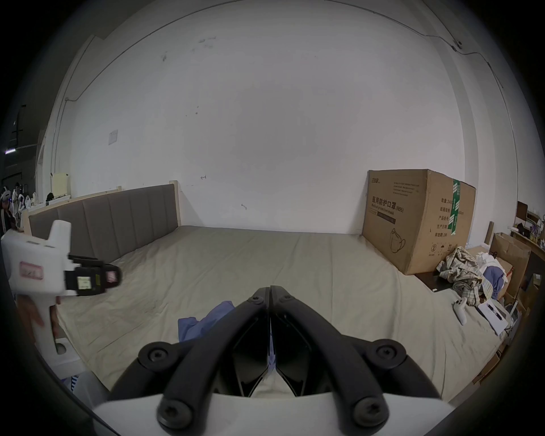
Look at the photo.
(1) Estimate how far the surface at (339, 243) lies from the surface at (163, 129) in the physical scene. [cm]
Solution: 168.2 centimeters.
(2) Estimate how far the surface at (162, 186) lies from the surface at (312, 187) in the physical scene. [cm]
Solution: 109.1 centimeters.
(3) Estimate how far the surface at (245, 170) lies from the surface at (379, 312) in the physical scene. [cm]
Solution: 111.1 centimeters.
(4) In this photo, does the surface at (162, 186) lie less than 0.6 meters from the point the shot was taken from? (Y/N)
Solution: N.
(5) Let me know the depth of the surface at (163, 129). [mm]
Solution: 1077 millimeters.
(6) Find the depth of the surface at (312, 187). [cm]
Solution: 109.8 centimeters.
